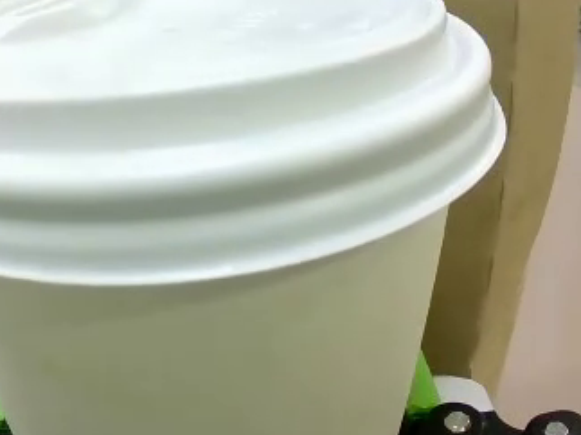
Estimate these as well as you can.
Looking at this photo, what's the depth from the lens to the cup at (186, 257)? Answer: 5.8 centimeters.
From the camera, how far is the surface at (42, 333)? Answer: 6.7 centimeters.
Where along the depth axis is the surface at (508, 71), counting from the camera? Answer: 12.5 centimeters.
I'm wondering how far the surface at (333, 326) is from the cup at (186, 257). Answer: 2.2 centimeters.
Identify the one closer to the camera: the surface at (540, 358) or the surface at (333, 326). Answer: The surface at (333, 326).
